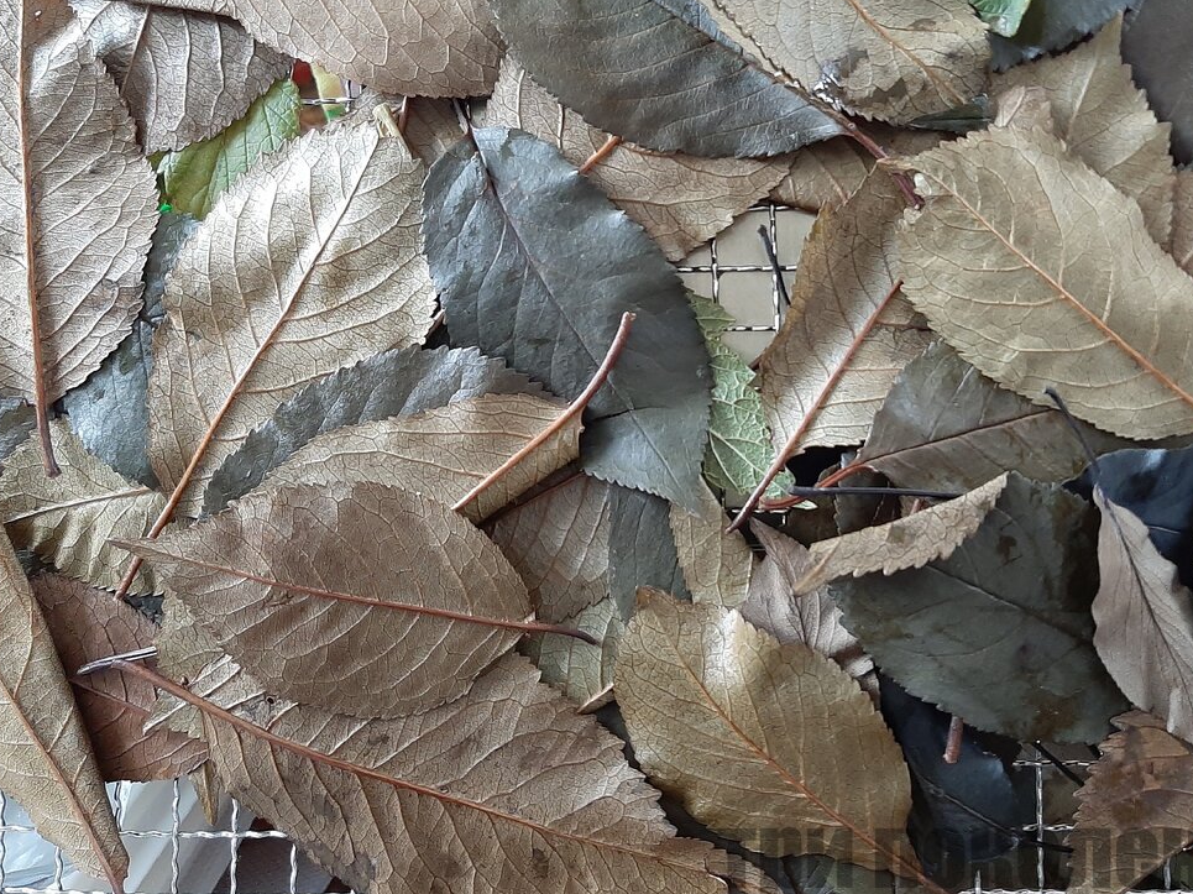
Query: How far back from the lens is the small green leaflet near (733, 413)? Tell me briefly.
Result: The estimated depth of the small green leaflet near (733, 413) from the camera is 30.4cm.
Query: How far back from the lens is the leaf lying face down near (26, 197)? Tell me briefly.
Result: The estimated depth of the leaf lying face down near (26, 197) from the camera is 31.7cm.
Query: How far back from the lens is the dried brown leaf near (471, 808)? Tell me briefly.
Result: The estimated depth of the dried brown leaf near (471, 808) from the camera is 30.2cm.
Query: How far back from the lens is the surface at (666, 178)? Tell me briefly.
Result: The estimated depth of the surface at (666, 178) from the camera is 31.3cm.
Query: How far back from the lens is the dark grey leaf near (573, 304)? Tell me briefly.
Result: The estimated depth of the dark grey leaf near (573, 304) from the camera is 30.3cm.
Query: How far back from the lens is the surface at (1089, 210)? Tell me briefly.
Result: The estimated depth of the surface at (1089, 210) from the camera is 29.1cm.
